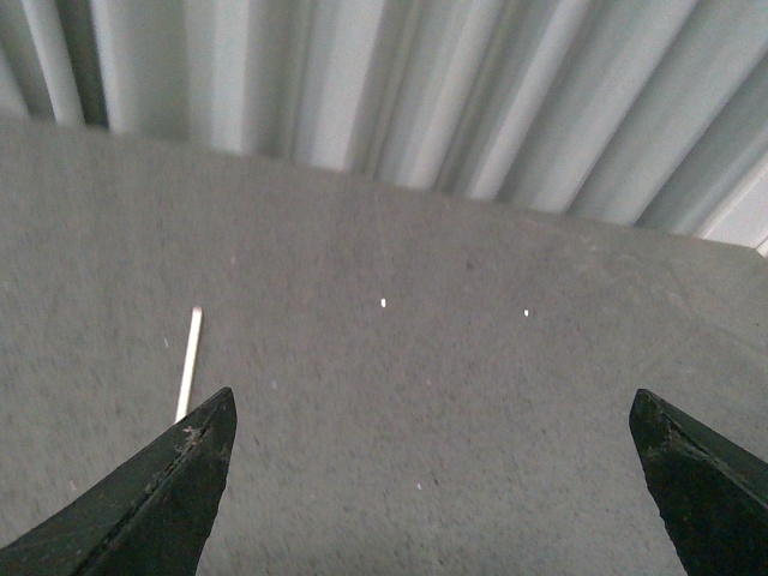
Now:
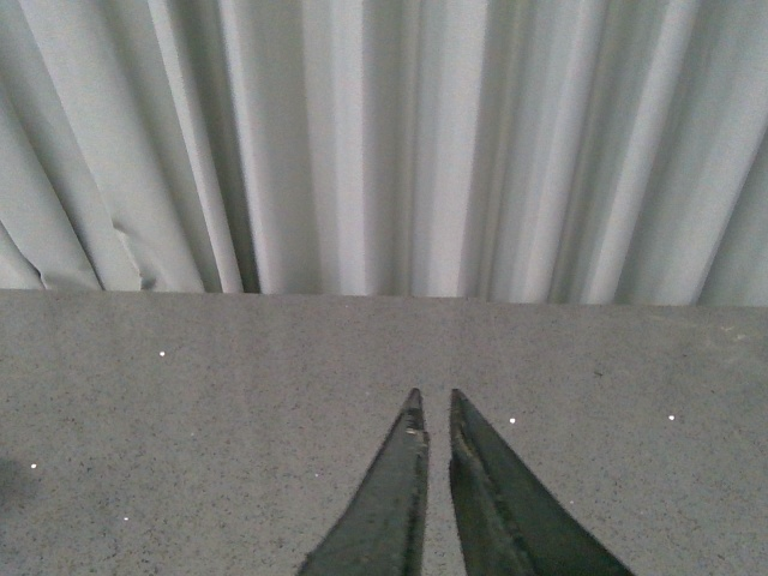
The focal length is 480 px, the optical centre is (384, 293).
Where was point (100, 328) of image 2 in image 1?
out of view
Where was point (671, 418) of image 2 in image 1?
[526, 312]
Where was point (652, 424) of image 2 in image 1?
[509, 316]
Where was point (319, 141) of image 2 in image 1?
out of view
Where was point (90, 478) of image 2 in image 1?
out of view
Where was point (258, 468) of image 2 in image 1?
[94, 330]
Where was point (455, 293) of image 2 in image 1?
[340, 166]
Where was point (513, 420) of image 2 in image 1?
[383, 302]
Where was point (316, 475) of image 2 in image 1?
[165, 342]
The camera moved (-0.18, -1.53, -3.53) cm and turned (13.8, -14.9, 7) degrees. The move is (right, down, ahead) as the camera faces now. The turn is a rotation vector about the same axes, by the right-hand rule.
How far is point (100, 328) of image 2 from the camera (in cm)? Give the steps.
Match in image 1: out of view, so can't triangulate
Estimated depth: about 61.5 cm
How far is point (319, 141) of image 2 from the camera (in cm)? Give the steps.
Match in image 1: out of view, so can't triangulate
Estimated depth: about 61.8 cm
